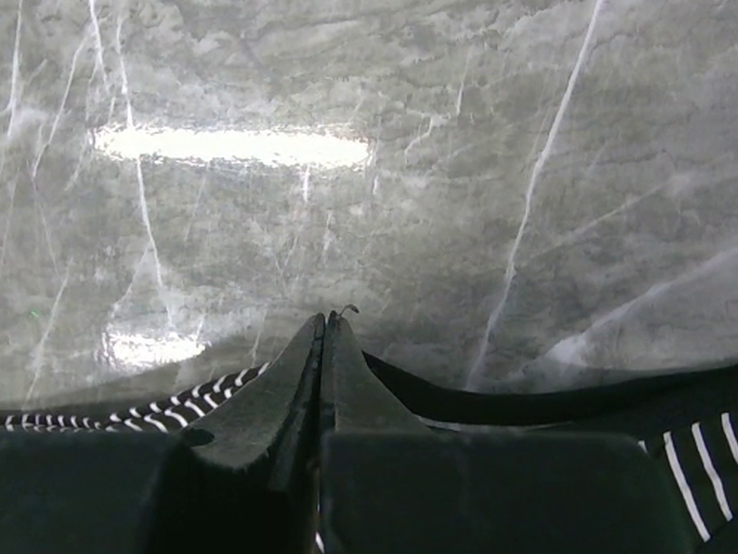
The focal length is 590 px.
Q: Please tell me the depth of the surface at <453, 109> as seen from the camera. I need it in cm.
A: Around 19.0 cm
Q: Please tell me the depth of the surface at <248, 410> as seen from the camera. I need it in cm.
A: Around 8.6 cm
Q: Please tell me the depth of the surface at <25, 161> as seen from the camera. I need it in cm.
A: Around 22.1 cm
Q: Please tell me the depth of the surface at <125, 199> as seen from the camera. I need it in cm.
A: Around 21.7 cm
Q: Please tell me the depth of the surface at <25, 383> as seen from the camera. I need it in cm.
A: Around 24.2 cm
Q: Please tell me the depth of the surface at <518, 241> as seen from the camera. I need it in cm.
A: Around 19.5 cm
